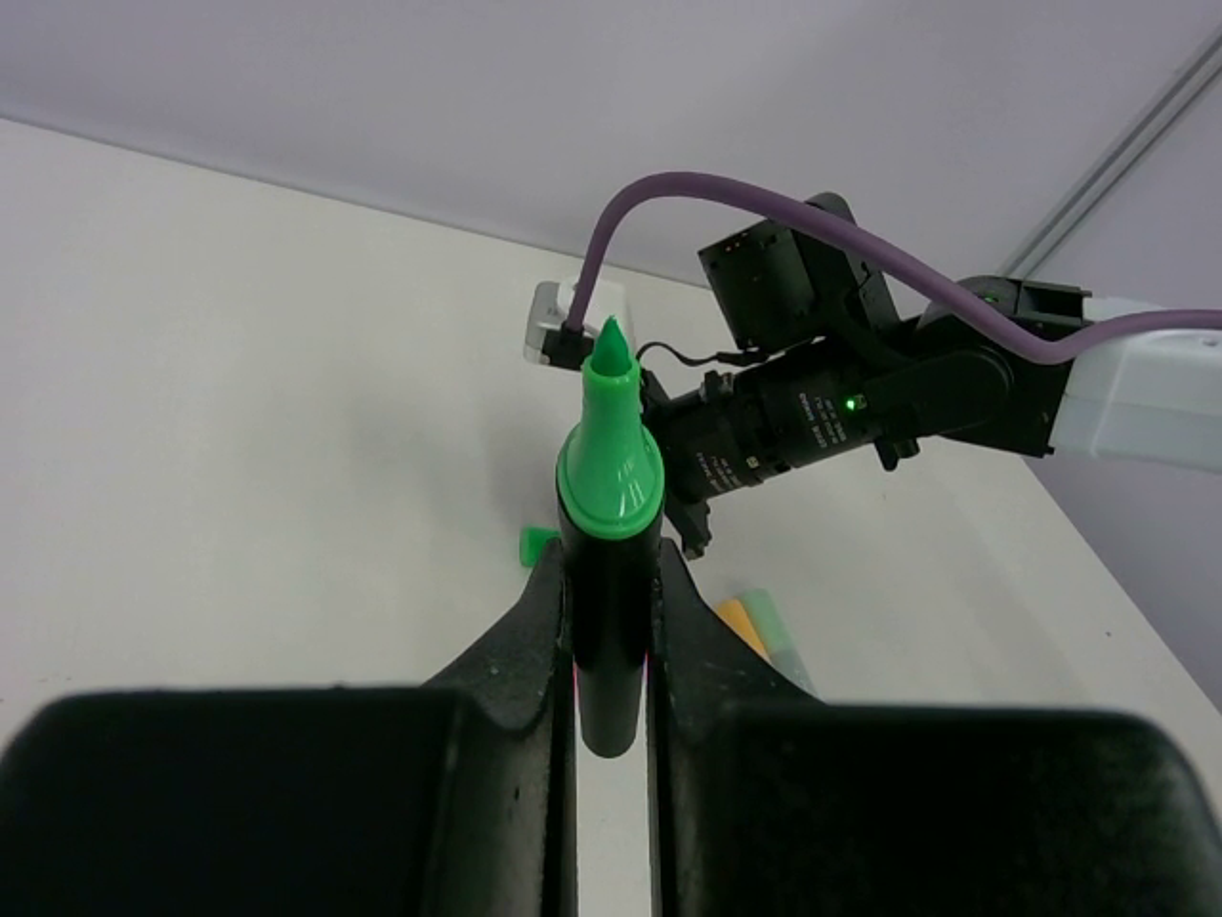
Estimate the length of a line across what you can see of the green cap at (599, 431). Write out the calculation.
Physical size ≈ 2.6 cm
Opposite edges: (584, 365), (624, 538)
Size in the image = √((624 − 584)² + (538 − 365)²) = 178 px
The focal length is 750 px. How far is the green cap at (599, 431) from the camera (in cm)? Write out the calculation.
Distance = focal length × physical size ÷ size in the image = 750 × 2.6 ÷ 178 = 11.0 cm
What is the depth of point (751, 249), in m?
0.323
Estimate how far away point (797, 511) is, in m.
0.607
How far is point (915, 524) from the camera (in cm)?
67.1
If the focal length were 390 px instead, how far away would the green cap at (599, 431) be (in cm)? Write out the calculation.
Distance = focal length × physical size ÷ size in the image = 390 × 2.6 ÷ 178 = 5.7 cm
